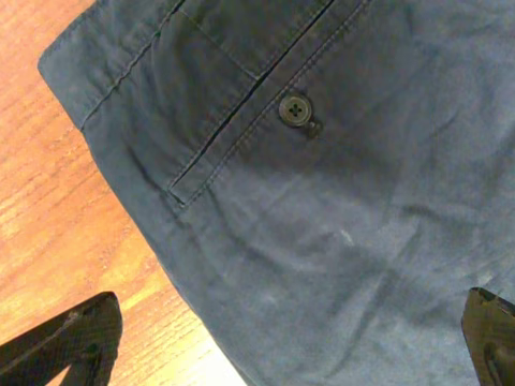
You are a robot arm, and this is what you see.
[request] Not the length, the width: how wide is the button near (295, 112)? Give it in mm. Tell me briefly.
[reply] 15 millimetres, roughly.
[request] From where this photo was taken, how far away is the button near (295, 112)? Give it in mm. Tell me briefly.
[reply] About 165 millimetres.
